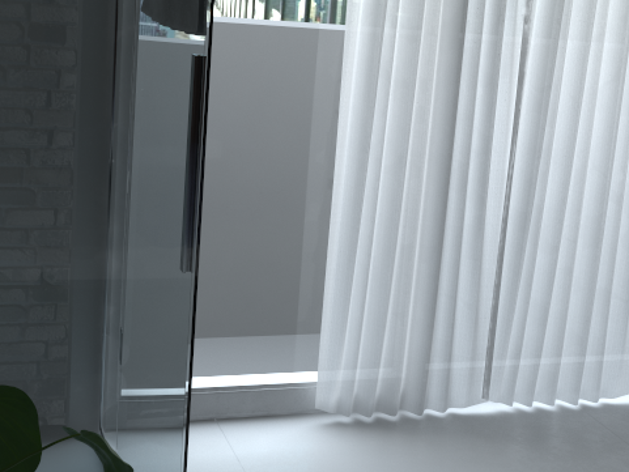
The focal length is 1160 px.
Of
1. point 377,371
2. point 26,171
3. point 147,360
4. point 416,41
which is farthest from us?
point 377,371

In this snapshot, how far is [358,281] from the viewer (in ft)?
12.2

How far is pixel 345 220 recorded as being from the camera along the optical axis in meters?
3.65

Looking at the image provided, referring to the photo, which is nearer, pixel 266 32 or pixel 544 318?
pixel 266 32

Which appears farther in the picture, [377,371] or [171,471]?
[377,371]

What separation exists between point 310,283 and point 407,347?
394 millimetres

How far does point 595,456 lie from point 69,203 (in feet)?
6.95

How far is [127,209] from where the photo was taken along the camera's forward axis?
2.26 m

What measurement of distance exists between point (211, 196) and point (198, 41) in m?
1.42

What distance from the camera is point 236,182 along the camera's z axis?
3.63 m

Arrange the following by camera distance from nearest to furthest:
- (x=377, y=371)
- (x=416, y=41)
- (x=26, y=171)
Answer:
1. (x=26, y=171)
2. (x=416, y=41)
3. (x=377, y=371)

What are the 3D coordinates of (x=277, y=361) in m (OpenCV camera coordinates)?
(-0.12, 0.41, 3.83)

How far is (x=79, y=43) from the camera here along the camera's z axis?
2.16 metres

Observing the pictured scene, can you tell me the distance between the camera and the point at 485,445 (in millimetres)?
3692

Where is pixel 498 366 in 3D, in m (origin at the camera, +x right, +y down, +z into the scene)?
(0.63, 0.45, 3.94)

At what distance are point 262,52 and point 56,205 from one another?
57.5 inches

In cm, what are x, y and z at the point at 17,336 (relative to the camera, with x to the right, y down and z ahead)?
(-57, 19, 226)

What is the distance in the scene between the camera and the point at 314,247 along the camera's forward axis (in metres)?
3.77

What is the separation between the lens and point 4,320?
7.37 feet

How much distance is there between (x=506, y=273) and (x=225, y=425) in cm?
106

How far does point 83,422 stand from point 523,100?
200 cm

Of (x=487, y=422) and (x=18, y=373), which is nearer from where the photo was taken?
(x=18, y=373)

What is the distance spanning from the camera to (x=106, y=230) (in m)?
2.26
